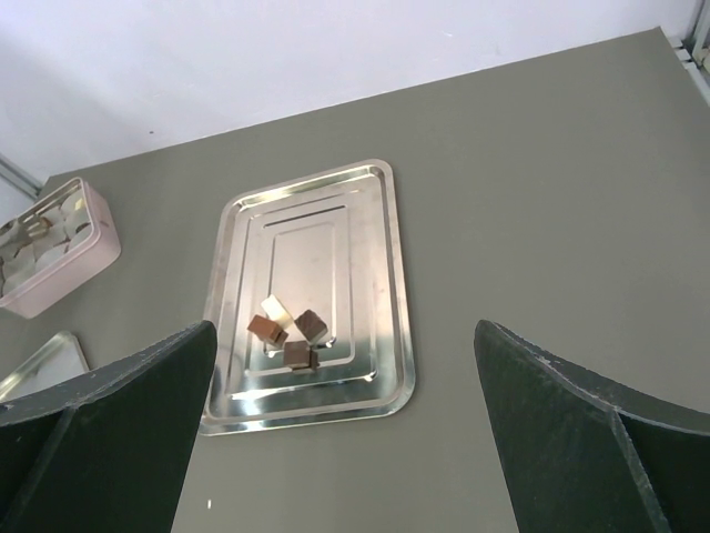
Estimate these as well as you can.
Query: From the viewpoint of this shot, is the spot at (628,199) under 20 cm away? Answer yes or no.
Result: no
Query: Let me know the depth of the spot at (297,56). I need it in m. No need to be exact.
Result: 0.65 m
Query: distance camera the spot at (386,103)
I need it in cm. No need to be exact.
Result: 67 cm
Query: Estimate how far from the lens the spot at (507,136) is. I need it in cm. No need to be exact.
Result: 56 cm
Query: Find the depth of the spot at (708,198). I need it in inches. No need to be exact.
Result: 17 in
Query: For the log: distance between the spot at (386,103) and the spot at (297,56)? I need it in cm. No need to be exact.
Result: 15 cm
